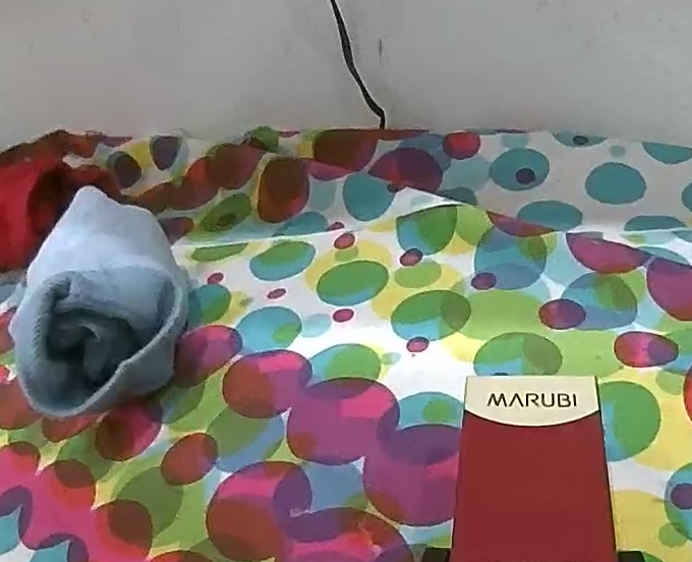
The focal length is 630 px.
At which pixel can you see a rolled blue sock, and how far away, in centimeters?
(100, 319), 17.4 centimeters

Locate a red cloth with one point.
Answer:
[8, 207]

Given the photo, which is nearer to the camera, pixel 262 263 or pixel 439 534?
pixel 439 534

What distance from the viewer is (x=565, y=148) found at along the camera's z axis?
9.78 inches

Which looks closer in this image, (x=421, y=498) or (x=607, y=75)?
(x=421, y=498)

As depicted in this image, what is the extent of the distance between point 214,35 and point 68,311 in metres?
0.167

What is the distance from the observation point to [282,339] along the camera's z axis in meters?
0.200

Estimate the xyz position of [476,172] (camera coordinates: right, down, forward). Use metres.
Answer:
(0.052, -0.045, 0.252)

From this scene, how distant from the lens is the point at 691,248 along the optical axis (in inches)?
7.63

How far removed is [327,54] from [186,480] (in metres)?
0.192

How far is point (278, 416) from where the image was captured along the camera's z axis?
174mm

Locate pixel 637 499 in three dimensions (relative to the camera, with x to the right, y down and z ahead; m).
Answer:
(0.066, 0.050, 0.126)

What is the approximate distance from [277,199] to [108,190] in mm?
105

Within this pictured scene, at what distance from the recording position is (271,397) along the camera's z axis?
0.594 ft

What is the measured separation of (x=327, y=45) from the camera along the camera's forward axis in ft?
0.890

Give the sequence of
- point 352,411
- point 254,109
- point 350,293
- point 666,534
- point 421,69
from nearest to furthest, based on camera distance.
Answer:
point 666,534 < point 352,411 < point 350,293 < point 421,69 < point 254,109

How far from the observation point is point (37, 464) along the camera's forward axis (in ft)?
0.606

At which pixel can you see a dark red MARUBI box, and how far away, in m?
(536, 512), 0.098 m

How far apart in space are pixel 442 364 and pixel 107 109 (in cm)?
25.1

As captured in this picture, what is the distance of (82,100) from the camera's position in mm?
323
